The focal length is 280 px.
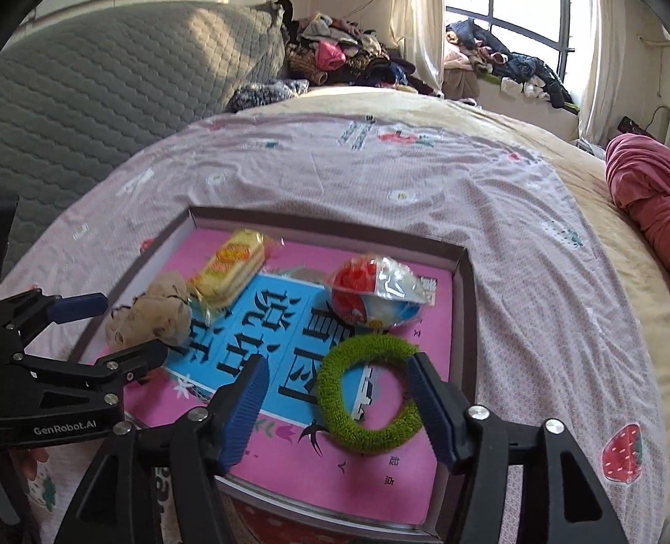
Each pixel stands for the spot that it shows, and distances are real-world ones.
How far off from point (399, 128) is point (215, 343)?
57.4 centimetres

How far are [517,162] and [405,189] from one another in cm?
34.7

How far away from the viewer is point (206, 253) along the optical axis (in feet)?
0.891

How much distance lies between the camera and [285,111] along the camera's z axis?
2.559 ft

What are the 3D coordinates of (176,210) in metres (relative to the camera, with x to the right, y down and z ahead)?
(-0.221, -0.088, 0.336)

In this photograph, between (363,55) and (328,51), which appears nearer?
(328,51)

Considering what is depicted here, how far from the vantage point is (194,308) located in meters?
0.223

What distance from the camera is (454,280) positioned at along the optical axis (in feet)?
0.759

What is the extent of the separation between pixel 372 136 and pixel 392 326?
0.453m

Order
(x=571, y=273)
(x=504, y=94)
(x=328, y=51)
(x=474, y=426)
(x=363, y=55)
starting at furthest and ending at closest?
(x=504, y=94)
(x=363, y=55)
(x=328, y=51)
(x=571, y=273)
(x=474, y=426)

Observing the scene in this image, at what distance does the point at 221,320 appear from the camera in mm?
214

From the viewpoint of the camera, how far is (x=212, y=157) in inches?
17.70

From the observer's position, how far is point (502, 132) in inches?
28.80

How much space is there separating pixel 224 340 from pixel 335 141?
416 mm

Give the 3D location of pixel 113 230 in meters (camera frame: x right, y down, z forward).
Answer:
(-0.333, -0.068, 0.316)

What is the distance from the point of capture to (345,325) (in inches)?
8.26

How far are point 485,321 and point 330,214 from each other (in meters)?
0.187

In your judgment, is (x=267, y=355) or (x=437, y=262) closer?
(x=267, y=355)

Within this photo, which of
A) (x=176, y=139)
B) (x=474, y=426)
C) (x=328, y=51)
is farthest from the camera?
(x=328, y=51)

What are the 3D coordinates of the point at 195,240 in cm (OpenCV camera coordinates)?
(-15.9, -3.8, 28.7)

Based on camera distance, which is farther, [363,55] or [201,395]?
[363,55]

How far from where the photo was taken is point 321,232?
0.266 metres

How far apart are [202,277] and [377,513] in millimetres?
216
